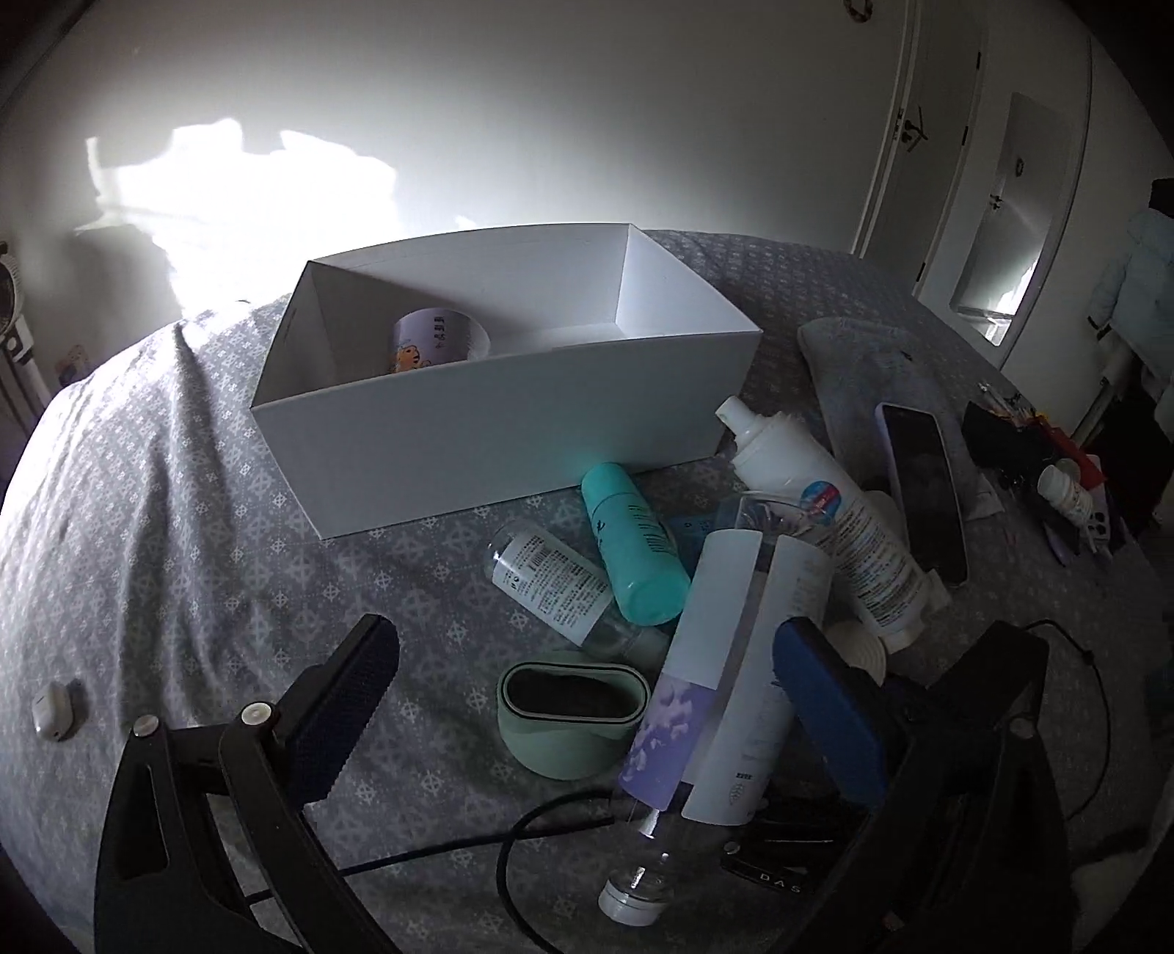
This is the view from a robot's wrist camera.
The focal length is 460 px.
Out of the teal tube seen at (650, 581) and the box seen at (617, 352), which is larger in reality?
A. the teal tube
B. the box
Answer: B.
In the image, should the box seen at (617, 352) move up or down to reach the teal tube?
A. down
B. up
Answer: A.
